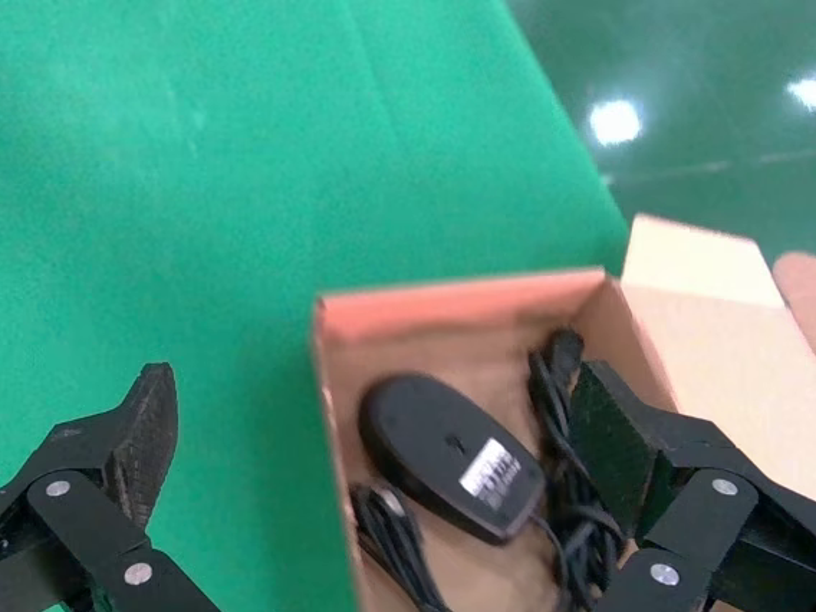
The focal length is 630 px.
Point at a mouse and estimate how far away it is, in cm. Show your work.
Pixel: (453, 454)
Endpoints: (367, 395), (533, 515)
Size in pixels = sqrt((533 - 367)^2 + (515 - 395)^2) = 205 px
Actual size: about 10.9 cm
Depth = focal length * actual size / size in pixels = 630 * 10.9 / 205 = 33.5 cm
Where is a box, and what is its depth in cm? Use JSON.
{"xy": [444, 305], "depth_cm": 36.4}
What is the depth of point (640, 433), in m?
0.118
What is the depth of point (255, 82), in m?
0.490
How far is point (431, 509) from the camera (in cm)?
33.6
